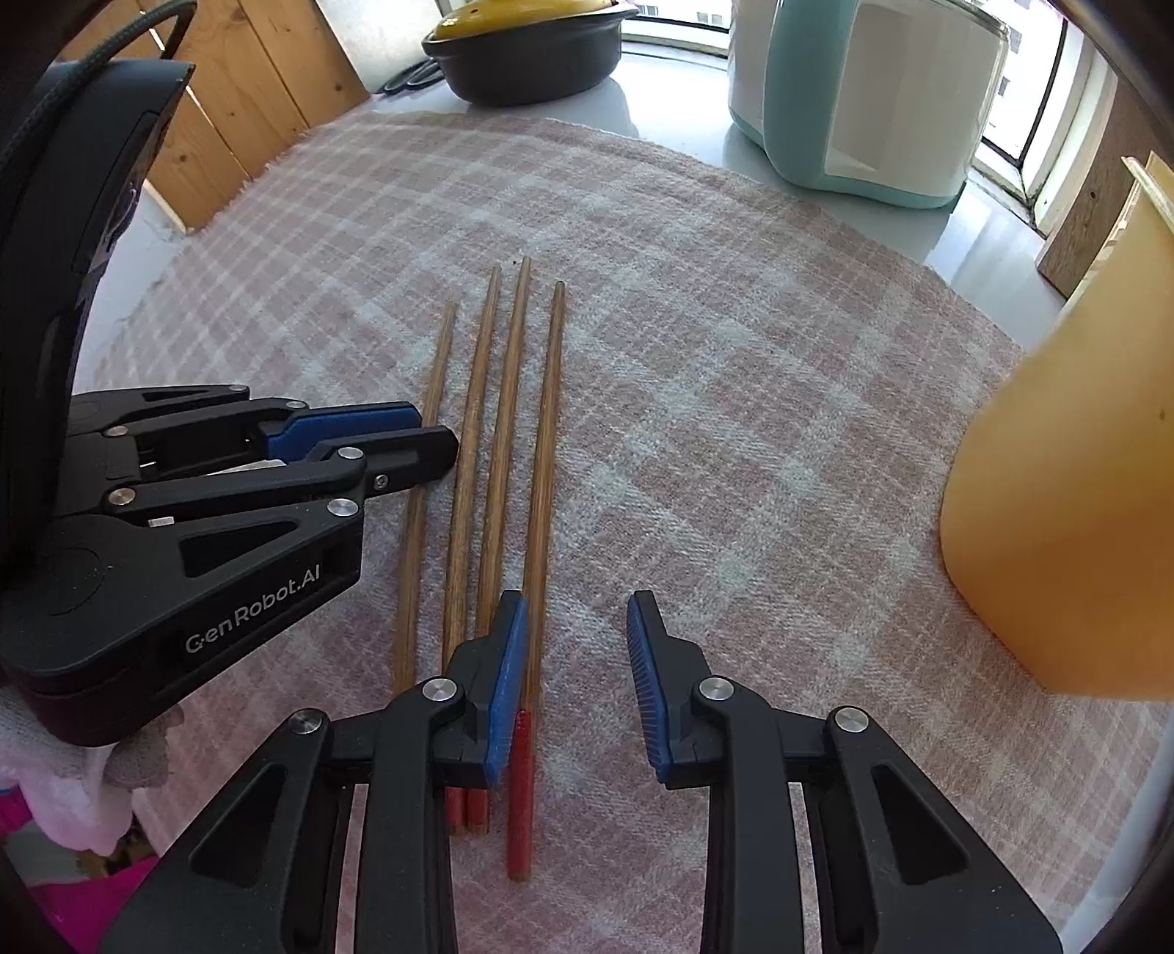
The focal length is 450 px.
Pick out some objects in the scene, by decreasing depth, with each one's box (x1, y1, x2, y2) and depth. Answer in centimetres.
- checkered tablecloth: [98, 110, 1167, 954], 14.6 cm
- wooden chopstick: [466, 257, 531, 834], 13.9 cm
- wooden chopstick: [391, 302, 458, 698], 13.5 cm
- wooden chopstick: [442, 266, 502, 834], 13.5 cm
- wooden chopstick: [506, 282, 566, 881], 11.0 cm

